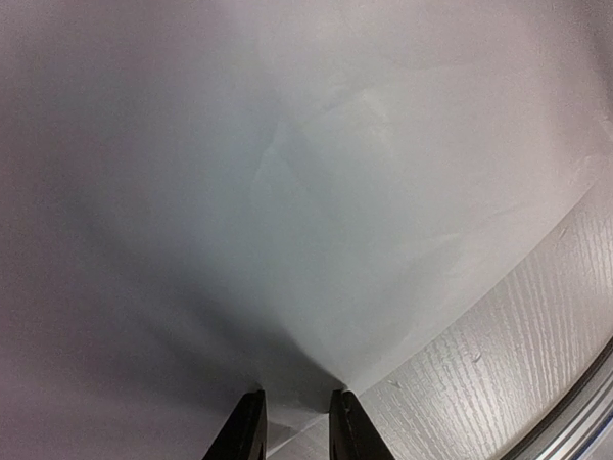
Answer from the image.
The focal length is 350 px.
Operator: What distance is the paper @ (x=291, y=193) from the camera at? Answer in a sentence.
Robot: Measured from the camera, the paper @ (x=291, y=193) is 8.5 cm away.
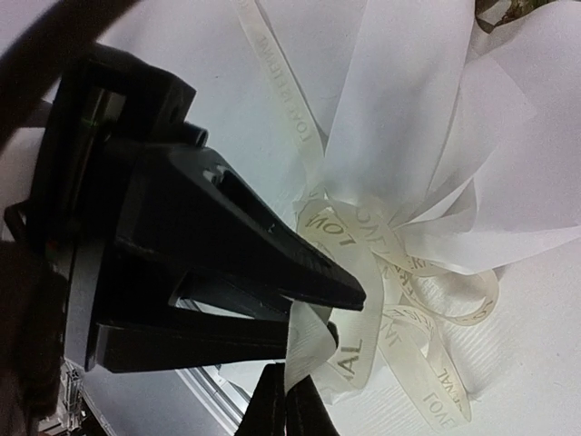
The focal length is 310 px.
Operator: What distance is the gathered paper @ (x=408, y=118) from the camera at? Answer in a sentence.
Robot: Measured from the camera, the gathered paper @ (x=408, y=118) is 20.0 cm away.
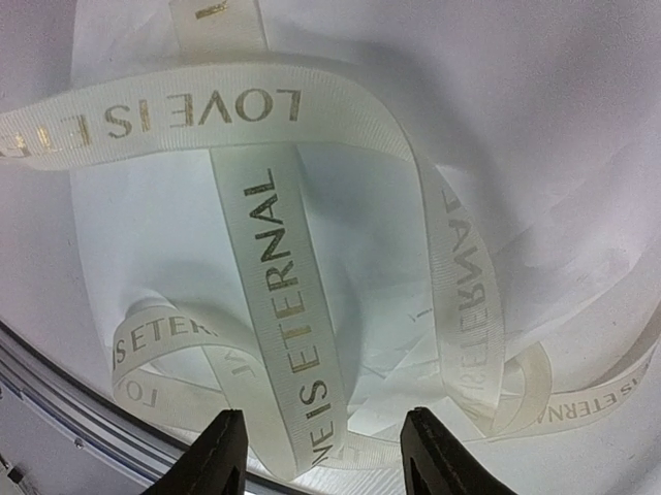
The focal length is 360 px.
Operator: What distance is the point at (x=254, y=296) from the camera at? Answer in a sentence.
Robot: Measured from the camera, the point at (x=254, y=296) is 10.6 cm away.
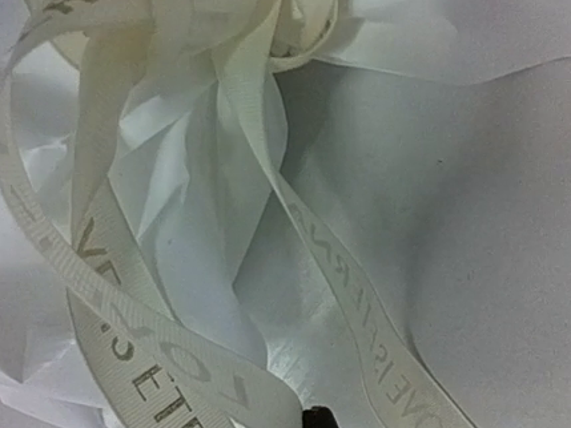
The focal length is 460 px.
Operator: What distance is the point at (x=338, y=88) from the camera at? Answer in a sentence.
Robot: Measured from the camera, the point at (x=338, y=88) is 15.4 cm away.
